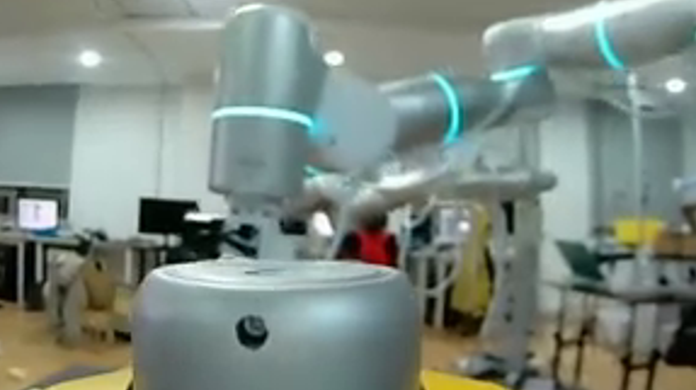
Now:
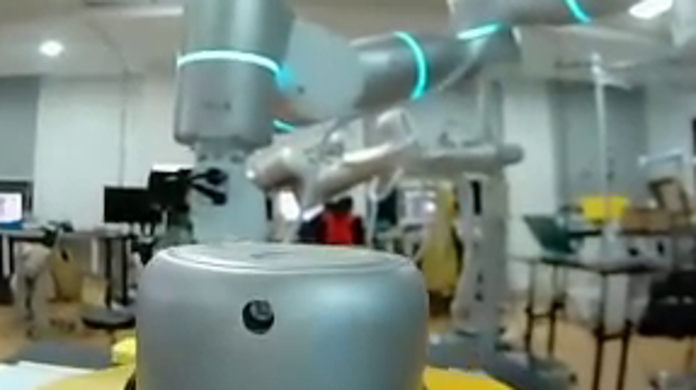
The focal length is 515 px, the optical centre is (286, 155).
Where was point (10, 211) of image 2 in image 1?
[45, 218]
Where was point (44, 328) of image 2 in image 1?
[76, 336]
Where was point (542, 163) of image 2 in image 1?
[577, 183]
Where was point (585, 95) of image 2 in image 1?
[621, 120]
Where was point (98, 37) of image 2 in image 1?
[136, 48]
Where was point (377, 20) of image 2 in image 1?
[415, 45]
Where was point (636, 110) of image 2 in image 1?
[672, 132]
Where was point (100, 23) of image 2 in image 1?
[139, 34]
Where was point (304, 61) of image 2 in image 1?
[336, 113]
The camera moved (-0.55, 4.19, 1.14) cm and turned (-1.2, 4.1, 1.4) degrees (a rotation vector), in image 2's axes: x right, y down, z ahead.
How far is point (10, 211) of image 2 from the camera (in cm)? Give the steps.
Same point in image 1: (45, 218)
Lens distortion: too large to triangulate
Depth ≈ 452.8 cm
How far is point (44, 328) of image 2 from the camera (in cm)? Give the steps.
Same point in image 1: (76, 336)
Lens distortion: too large to triangulate
Depth ≈ 324.4 cm
